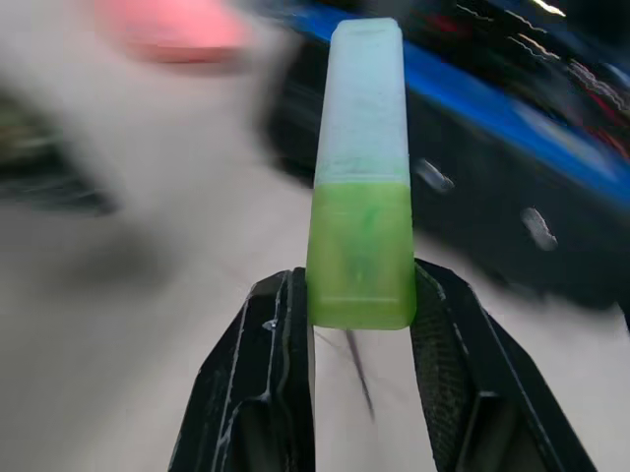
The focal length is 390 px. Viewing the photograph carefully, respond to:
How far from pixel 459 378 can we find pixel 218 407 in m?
0.038

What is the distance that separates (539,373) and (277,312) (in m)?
0.045

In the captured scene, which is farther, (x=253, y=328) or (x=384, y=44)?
(x=384, y=44)

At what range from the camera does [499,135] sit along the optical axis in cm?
27.4

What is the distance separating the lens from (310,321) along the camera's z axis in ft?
0.282

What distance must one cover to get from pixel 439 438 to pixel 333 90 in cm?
9.8

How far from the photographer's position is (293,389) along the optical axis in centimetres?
6.0

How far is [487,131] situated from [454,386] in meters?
0.254

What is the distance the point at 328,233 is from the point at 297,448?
0.047 meters

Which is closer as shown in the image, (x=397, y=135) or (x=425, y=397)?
(x=425, y=397)

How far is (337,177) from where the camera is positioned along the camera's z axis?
3.94 inches

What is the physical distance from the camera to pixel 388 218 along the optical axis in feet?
0.304

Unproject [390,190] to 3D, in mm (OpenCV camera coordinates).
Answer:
(20, -12, 97)

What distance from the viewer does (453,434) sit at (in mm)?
63

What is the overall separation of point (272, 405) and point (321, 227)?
4.6 cm

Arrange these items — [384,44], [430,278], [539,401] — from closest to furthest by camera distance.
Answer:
1. [539,401]
2. [430,278]
3. [384,44]

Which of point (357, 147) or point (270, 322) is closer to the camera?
point (270, 322)

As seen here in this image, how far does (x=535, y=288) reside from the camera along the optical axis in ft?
1.049

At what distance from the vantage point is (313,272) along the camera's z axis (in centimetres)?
8.8

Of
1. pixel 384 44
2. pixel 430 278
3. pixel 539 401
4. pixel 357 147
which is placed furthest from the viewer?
pixel 384 44

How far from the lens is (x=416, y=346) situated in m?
0.089

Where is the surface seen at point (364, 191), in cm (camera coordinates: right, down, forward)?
(1.4, -1.1, 9.7)

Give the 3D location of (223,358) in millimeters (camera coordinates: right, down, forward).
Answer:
(-14, 20, 64)
